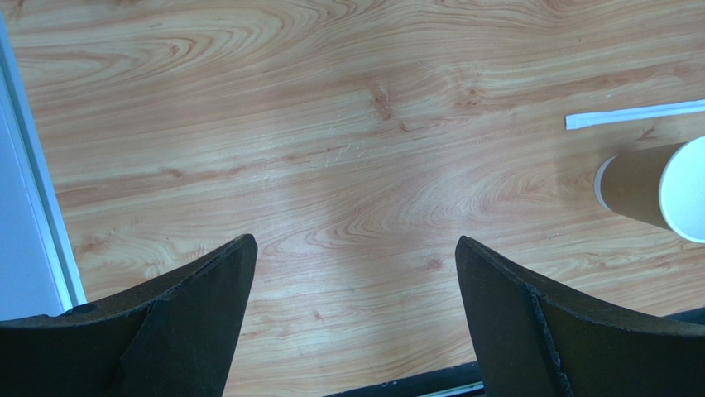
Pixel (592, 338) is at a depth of 0.064 m.
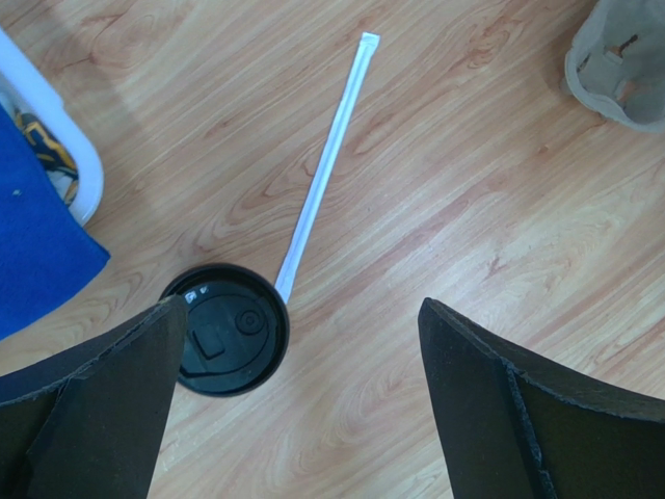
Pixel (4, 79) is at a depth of 0.259 m.
